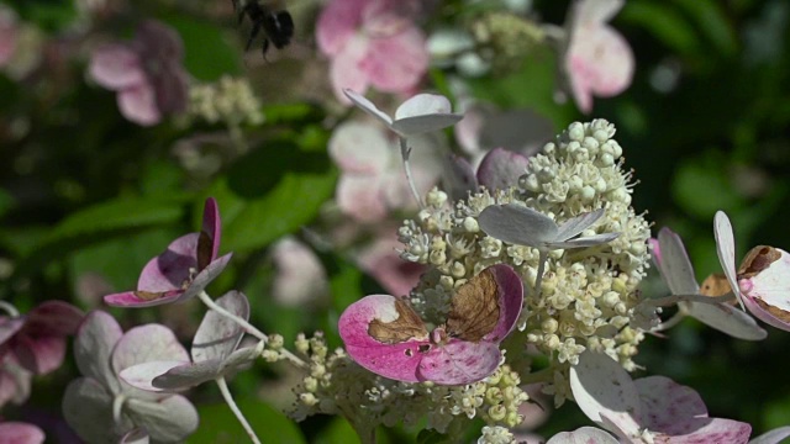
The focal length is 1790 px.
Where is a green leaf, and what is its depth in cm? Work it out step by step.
Position in the image: (101, 227)
Endpoints: (20, 253), (177, 201)
Size in the image = √((177 - 20)² + (253 - 201)²) = 165 px
Physical size ≈ 4.3 cm
Distance from the camera = focal length × physical size / size in the image = 1790 × 4.3 / 165 = 46.6 cm
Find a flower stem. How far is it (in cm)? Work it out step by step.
Position in the image: (248, 328)
Endpoints: (198, 294), (307, 366)
Size in the image = √((307 - 198)² + (366 - 294)²) = 131 px
Physical size ≈ 2.5 cm
Distance from the camera = focal length × physical size / size in the image = 1790 × 2.5 / 131 = 34.2 cm
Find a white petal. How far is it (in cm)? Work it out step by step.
Position in the image: (727, 250)
Endpoints: (719, 211), (741, 307)
Size in the image = √((741 - 719)² + (307 - 211)²) = 98 px
Physical size ≈ 1.8 cm
Distance from the camera = focal length × physical size / size in the image = 1790 × 1.8 / 98 = 32.9 cm
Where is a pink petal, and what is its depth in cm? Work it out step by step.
Position in the image: (374, 349)
Endpoints: (348, 306), (416, 381)
Size in the image = √((416 - 348)² + (381 - 306)²) = 101 px
Physical size ≈ 1.8 cm
Distance from the camera = focal length × physical size / size in the image = 1790 × 1.8 / 101 = 31.9 cm
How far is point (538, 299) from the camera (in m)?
0.32
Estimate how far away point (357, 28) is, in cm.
50.4
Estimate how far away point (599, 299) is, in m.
0.32
